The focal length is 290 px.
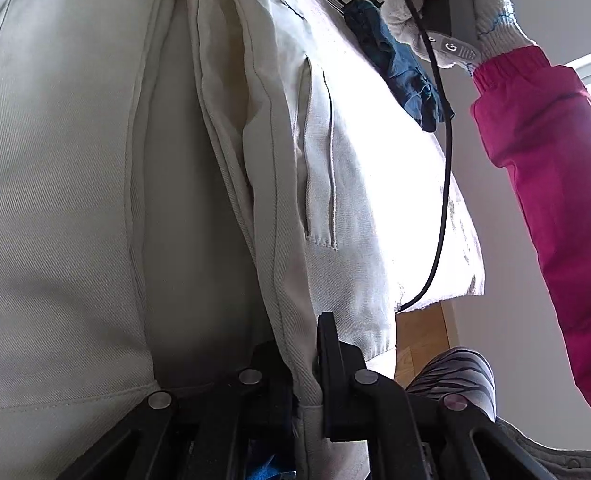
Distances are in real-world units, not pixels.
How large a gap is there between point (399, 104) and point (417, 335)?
84.1 centimetres

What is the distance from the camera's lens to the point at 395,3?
156 mm

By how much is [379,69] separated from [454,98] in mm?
943

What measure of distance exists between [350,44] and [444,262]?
1.295 ft

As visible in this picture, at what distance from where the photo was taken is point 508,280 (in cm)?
97.5

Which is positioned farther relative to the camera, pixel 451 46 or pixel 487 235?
pixel 487 235

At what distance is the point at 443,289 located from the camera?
0.340 meters

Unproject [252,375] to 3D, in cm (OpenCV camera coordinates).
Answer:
(-1.3, 4.0, 8.0)

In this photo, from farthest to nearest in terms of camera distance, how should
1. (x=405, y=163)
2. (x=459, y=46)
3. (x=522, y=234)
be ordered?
(x=522, y=234) > (x=405, y=163) > (x=459, y=46)

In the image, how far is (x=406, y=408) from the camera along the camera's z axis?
0.204 feet

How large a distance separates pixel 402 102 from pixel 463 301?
100.9cm

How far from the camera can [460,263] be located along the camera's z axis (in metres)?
0.425

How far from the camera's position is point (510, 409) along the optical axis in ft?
2.876

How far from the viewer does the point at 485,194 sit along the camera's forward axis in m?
1.034

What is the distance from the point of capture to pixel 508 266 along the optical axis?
3.206 ft

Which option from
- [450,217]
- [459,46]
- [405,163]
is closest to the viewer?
[459,46]

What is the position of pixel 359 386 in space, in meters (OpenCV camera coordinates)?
(0.018, 0.042, 0.075)

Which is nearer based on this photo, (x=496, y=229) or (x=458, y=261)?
(x=458, y=261)

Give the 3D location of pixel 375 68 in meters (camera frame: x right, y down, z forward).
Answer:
(0.145, -0.320, 0.459)

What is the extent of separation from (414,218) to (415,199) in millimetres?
36

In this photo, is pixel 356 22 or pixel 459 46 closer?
pixel 459 46

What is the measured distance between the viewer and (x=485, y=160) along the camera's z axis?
3.358 ft

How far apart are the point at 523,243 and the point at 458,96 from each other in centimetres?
73.3
